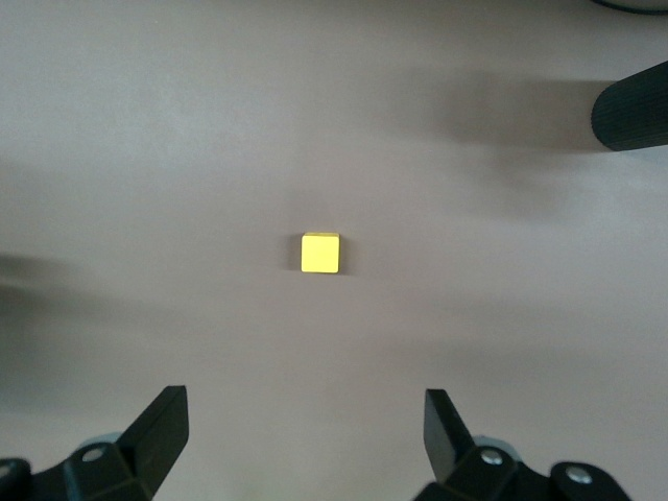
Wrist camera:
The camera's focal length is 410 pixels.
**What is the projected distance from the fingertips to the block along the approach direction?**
38.3 cm

